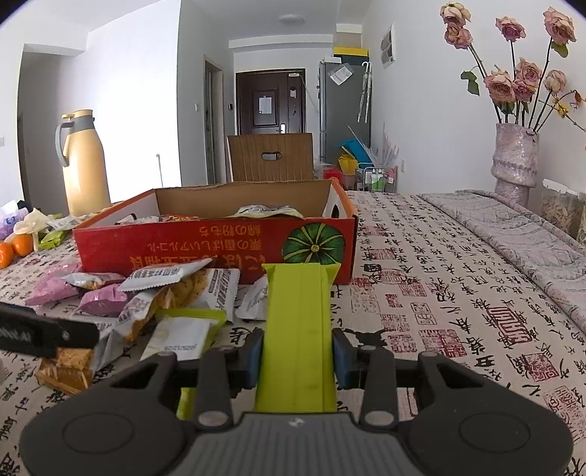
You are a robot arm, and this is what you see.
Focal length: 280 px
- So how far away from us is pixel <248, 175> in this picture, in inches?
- 49.4in.
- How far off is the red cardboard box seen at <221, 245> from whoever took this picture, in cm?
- 26.5cm.
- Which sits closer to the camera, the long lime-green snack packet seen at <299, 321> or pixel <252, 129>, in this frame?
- The long lime-green snack packet seen at <299, 321>.
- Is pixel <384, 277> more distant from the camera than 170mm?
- Yes.
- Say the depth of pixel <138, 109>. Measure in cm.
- 249.1cm.
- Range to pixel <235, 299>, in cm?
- 25.7cm.
